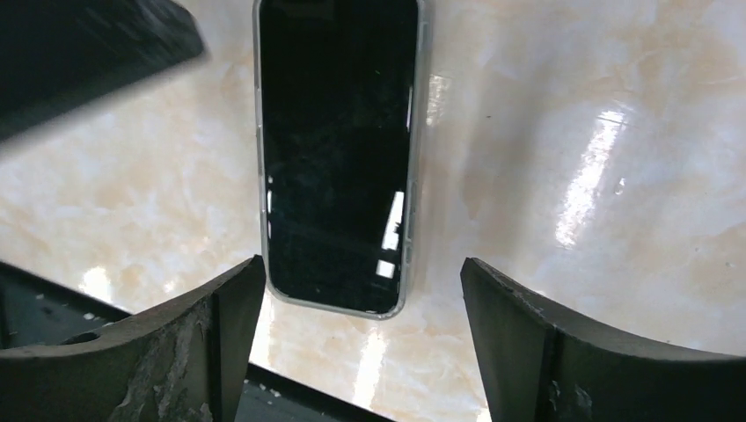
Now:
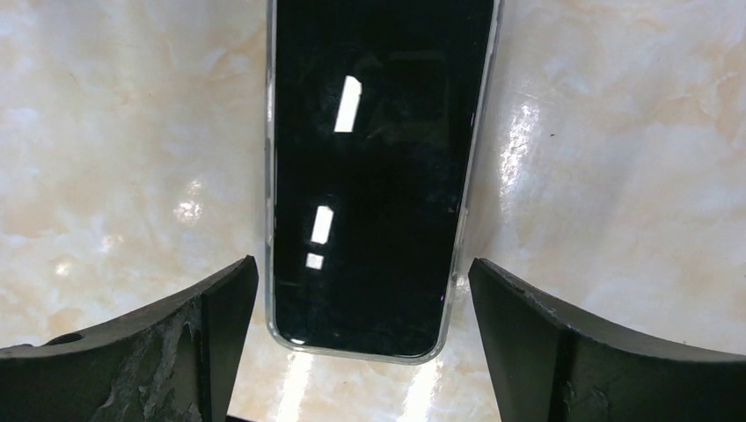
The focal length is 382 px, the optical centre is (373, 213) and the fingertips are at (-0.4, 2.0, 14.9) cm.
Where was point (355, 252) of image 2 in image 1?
[326, 219]
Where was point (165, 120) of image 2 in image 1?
[194, 118]
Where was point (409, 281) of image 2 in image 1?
[370, 245]
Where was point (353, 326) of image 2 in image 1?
[329, 283]
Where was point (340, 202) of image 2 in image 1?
[313, 177]
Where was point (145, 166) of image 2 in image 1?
[182, 154]
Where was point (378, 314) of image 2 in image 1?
[347, 271]
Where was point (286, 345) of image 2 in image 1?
[279, 298]
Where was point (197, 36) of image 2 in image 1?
[212, 53]
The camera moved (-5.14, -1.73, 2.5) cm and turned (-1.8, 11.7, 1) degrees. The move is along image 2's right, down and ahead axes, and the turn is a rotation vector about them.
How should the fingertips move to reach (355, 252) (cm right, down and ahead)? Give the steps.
Same point in image 1: (326, 219)
Lens distortion: small
Corrected for the turn = (326, 219) rotated by (1.8, -11.7, -1) degrees = (244, 209)
Parallax in x = 244 - 355 = -111 px
Pixels from centre = 244 - 373 = -129 px
Depth = (focal length * move right - pixels from centre * move ahead) / parallax = (382 * (-5.14) - (-129) * 2.5) / (-111) = (-1963.48 - (-322.5)) / (-111) = -1640.98 / (-111) = 14.8 cm
Right of the camera = (x - centre x) * depth / focal length = (355 - 373) * 14.8 / 382 = -0.7 cm
Down from the camera = (y - centre y) * depth / focal length = (252 - 213) * 14.8 / 382 = 1.5 cm
Offset = (right, down, depth) - fingertips = (-0.7, 1.5, 14.8) - (-0.4, 2.0, 14.9) = (-0.3, -0.5, -0.1) cm
Between the fingers? yes
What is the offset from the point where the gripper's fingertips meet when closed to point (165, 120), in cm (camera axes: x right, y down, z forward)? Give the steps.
Same point in image 1: (194, 118)
Lens distortion: small
Corrected for the turn = (194, 118) rotated by (1.8, -11.7, -1) degrees = (83, 96)
Parallax in x = 83 - 165 = -82 px
Pixels from centre = 83 - 373 = -290 px
Depth = (focal length * move right - pixels from centre * move ahead) / parallax = (382 * (-5.14) - (-290) * 2.5) / (-82) = (-1963.48 - (-725)) / (-82) = -1238.48 / (-82) = 15.1 cm
Right of the camera = (x - centre x) * depth / focal length = (165 - 373) * 15.1 / 382 = -8.2 cm
Down from the camera = (y - centre y) * depth / focal length = (120 - 213) * 15.1 / 382 = -3.7 cm
Offset = (right, down, depth) - fingertips = (-8.2, -3.7, 15.1) - (-0.4, 2.0, 14.9) = (-7.8, -5.7, 0.2) cm
Between the fingers? no
